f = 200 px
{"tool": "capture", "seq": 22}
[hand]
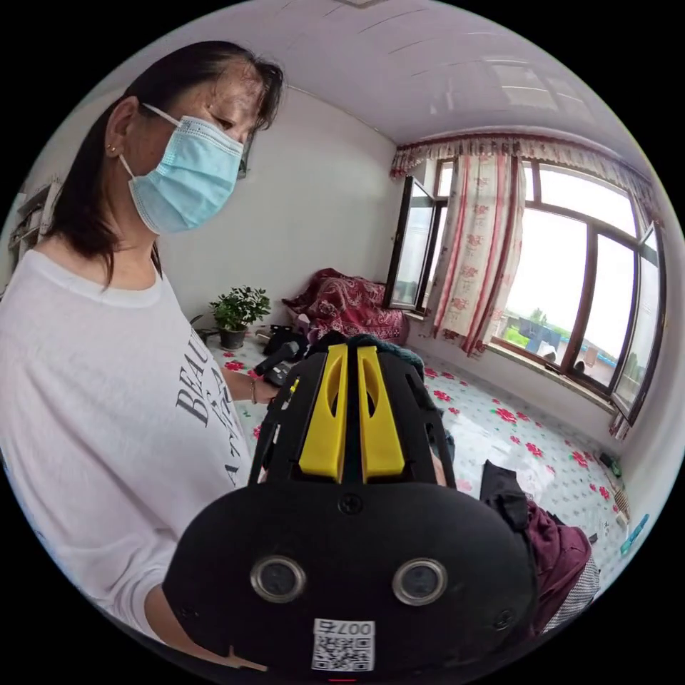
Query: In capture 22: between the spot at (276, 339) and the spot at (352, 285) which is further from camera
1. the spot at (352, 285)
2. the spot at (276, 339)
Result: 1. the spot at (352, 285)
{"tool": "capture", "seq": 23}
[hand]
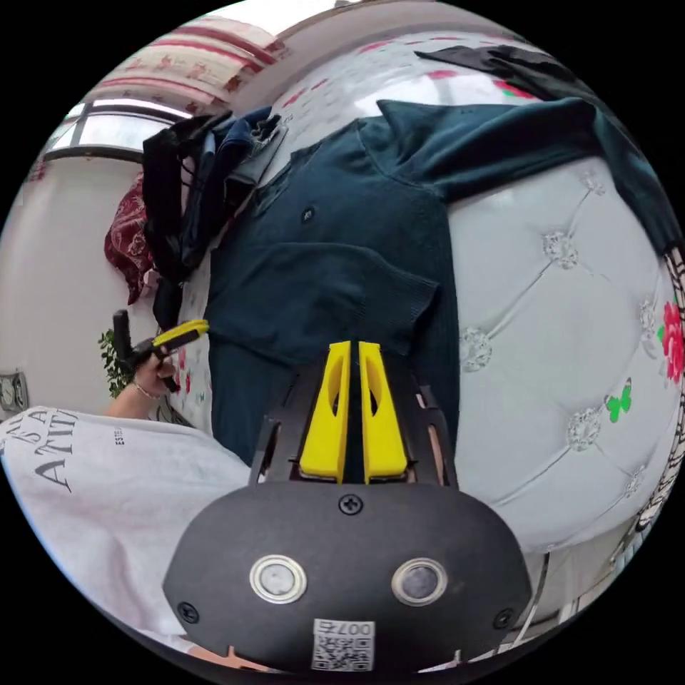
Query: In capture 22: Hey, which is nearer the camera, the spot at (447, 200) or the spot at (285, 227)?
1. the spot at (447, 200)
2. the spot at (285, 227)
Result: 2. the spot at (285, 227)
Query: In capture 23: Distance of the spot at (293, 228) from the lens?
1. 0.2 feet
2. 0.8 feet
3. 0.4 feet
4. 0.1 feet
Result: 2. 0.8 feet
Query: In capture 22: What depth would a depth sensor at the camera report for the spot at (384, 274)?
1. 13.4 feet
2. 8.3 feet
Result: 2. 8.3 feet
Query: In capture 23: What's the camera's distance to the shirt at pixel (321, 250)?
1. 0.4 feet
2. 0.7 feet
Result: 2. 0.7 feet
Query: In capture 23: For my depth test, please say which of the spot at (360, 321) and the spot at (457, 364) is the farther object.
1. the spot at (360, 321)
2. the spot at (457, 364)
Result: 1. the spot at (360, 321)
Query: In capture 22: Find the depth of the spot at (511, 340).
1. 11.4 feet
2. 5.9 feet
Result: 2. 5.9 feet
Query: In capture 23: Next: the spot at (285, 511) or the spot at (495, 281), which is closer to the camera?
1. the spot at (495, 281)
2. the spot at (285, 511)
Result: 2. the spot at (285, 511)
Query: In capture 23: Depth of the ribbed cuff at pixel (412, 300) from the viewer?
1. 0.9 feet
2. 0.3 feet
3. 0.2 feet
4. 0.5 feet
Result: 4. 0.5 feet
